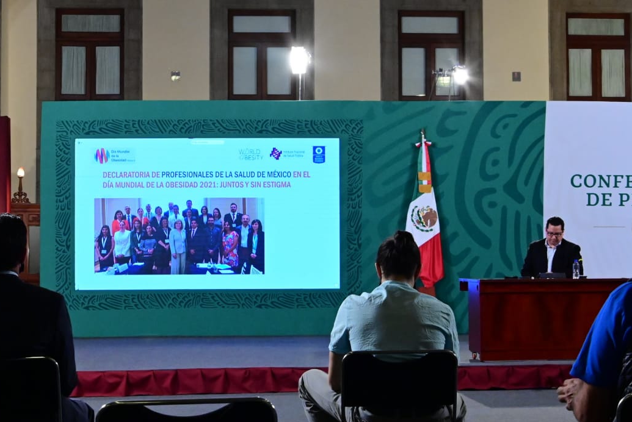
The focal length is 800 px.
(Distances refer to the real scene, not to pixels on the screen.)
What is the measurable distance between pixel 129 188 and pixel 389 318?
5468 mm

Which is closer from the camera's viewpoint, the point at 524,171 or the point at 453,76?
the point at 524,171

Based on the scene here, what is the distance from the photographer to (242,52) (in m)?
12.2

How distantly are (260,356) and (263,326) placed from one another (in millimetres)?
1463

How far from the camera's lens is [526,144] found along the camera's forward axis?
8.27m

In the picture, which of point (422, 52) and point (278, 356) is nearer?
point (278, 356)

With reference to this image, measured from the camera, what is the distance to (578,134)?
8242 millimetres

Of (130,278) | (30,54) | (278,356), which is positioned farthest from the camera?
(30,54)

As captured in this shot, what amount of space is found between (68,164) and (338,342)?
5700mm

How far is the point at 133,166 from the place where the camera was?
26.0 feet

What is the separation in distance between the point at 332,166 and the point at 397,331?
529 cm

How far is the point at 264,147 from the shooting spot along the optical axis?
26.3ft

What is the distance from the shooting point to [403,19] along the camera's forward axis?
40.6ft

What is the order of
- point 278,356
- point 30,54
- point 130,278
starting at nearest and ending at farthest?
point 278,356 → point 130,278 → point 30,54

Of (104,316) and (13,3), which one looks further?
(13,3)

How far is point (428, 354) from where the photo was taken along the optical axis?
2661 millimetres

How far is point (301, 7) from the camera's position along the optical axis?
39.8 feet

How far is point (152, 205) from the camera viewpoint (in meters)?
7.89

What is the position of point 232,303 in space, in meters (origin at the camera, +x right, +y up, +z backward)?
(-0.84, -0.94, -8.07)

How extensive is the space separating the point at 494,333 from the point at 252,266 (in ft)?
9.07

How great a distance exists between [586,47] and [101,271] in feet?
27.9

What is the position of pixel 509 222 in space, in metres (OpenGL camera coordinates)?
(2.01, -0.12, -8.26)

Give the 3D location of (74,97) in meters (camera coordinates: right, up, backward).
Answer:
(-3.64, 1.71, -11.96)
